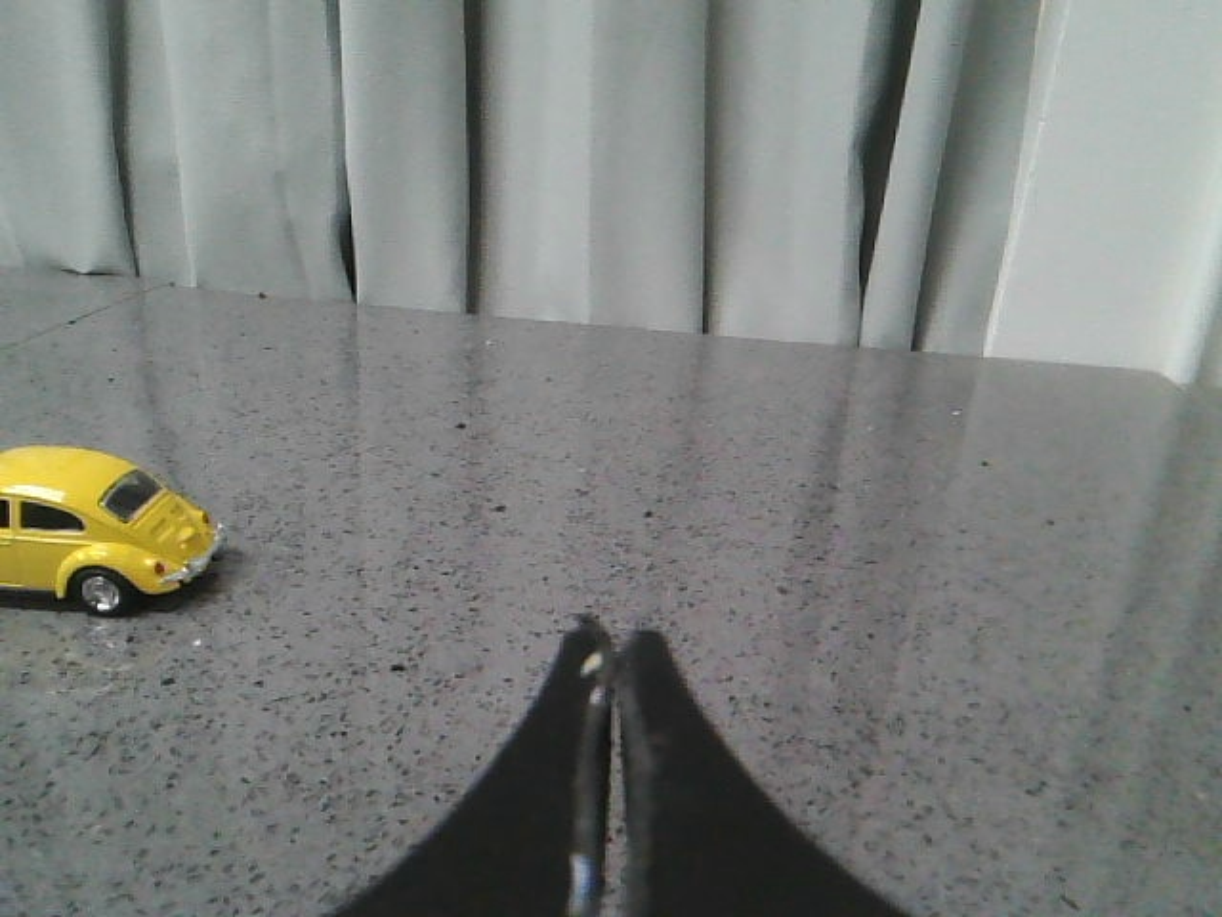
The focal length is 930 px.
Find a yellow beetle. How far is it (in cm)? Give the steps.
Pixel: (96, 533)
Opposite edges: (82, 603), (122, 459)
Span in pixels = √((122 − 82)² + (603 − 459)²) = 149 px
Real span ≈ 4.7 cm
Distance = focal length × real span / span in pixels = 930 × 4.7 / 149 = 29.3 cm
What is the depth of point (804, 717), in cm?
26.9
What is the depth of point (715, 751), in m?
0.08
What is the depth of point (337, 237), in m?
0.63
